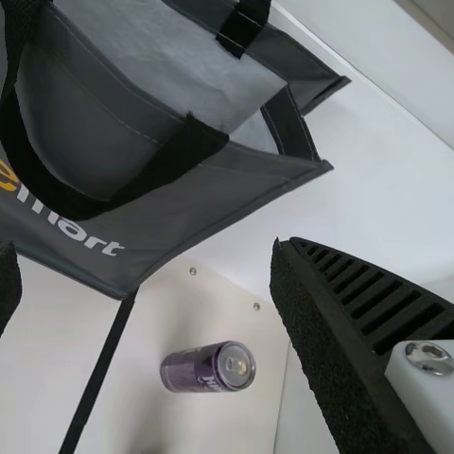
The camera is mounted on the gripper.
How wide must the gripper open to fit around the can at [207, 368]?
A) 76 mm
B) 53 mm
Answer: B
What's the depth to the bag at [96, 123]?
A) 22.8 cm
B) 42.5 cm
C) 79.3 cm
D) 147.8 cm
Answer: A
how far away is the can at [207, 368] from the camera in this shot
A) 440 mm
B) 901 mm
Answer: A
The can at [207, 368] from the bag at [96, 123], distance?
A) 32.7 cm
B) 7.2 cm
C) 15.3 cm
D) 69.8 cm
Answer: A
